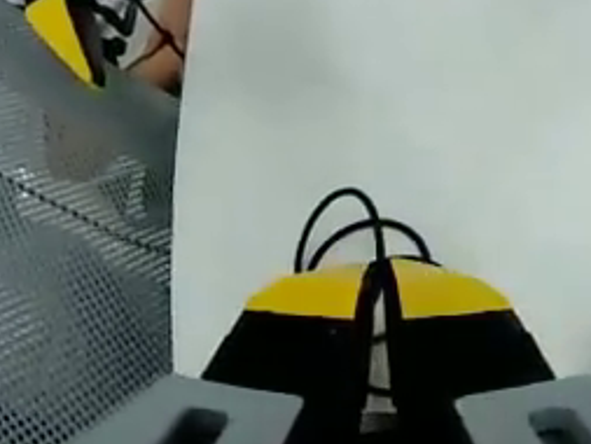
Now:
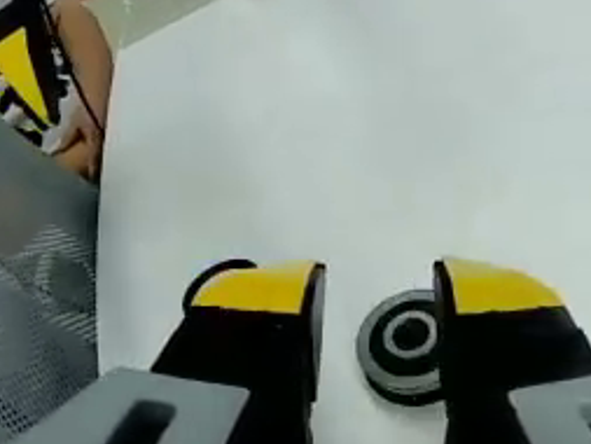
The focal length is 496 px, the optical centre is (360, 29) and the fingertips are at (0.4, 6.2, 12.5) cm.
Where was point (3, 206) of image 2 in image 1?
[65, 136]
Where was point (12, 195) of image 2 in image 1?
[74, 124]
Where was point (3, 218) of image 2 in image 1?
[68, 148]
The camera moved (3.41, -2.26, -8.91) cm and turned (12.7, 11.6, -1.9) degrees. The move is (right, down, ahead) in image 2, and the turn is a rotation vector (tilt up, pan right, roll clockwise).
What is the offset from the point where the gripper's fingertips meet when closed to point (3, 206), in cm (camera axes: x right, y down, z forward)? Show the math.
In image 1: (65, 136)
Lens distortion: too large to triangulate
Depth by eye ≈ 23.8 cm
Right of the camera ≈ -22.5 cm
Down from the camera ≈ 11.2 cm
Offset = (right, down, depth) - fingertips = (-22.5, 11.2, 23.8) - (0.4, 6.2, 12.5) = (-22.9, 5.0, 11.3) cm
Is that point where the fingertips would close? no
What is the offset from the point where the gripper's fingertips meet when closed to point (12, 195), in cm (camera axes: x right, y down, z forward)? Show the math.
In image 1: (74, 124)
Lens distortion: too large to triangulate
Depth by eye ≈ 25.3 cm
Right of the camera ≈ -22.8 cm
Down from the camera ≈ 10.9 cm
Offset = (right, down, depth) - fingertips = (-22.8, 10.9, 25.3) - (0.4, 6.2, 12.5) = (-23.2, 4.7, 12.8) cm
Is that point where the fingertips would close? no
